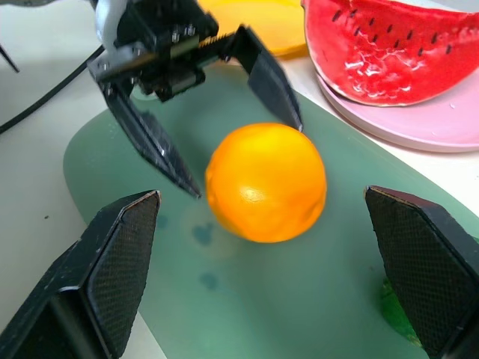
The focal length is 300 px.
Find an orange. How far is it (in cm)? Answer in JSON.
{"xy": [266, 186], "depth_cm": 15.3}
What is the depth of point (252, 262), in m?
0.183
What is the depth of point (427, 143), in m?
0.231
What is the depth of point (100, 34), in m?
0.164
